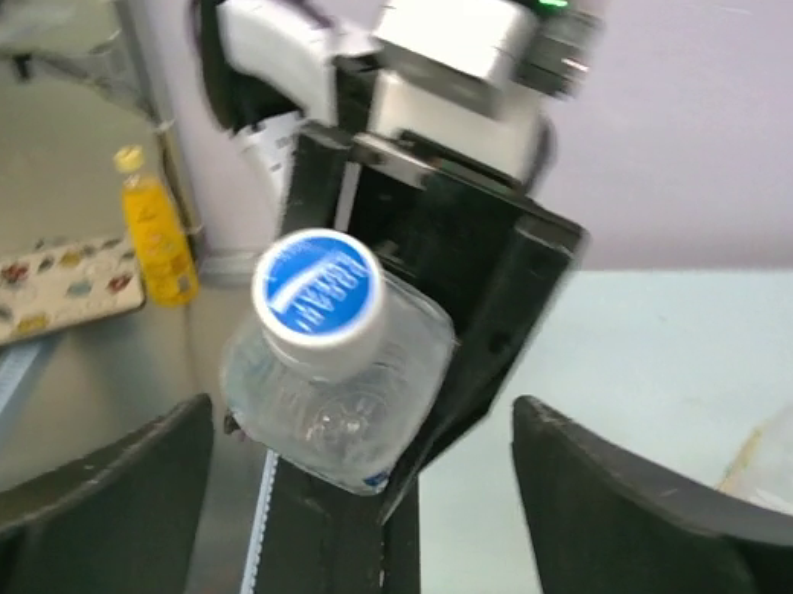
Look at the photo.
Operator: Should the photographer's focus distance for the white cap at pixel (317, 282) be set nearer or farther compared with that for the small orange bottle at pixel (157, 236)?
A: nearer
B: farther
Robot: A
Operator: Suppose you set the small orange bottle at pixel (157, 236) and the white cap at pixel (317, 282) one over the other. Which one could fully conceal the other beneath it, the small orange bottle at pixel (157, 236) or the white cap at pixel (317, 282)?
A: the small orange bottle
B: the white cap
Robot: A
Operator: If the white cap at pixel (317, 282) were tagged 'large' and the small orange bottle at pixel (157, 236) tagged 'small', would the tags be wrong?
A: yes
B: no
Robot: A
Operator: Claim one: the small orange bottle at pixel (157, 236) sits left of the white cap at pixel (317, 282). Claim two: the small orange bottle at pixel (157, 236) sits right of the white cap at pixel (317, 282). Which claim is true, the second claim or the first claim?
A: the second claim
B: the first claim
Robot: B
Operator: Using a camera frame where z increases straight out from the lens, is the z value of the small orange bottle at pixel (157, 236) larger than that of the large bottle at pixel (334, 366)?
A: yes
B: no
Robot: A
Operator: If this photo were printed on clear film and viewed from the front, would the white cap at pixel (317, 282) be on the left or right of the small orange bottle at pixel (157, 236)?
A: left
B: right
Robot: B
